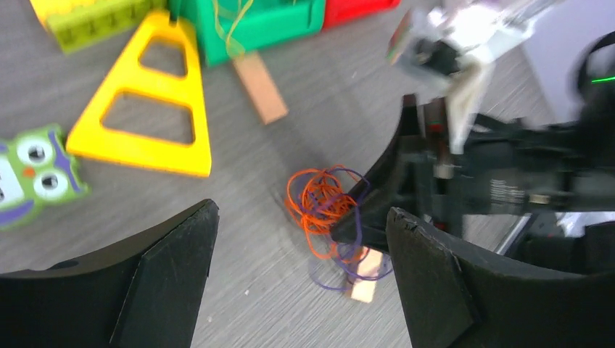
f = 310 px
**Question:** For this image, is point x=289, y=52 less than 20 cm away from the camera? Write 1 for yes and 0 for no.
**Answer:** 0

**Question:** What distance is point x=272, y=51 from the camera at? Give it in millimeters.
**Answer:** Roughly 307 mm from the viewpoint.

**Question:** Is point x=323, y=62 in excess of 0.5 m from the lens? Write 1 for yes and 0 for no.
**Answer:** 0

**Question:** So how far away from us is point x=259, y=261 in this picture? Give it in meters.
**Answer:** Approximately 0.272 m.

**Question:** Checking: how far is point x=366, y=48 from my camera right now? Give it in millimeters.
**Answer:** The camera is 365 mm from point x=366, y=48.

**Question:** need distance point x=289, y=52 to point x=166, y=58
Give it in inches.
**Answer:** They're about 4.6 in apart.

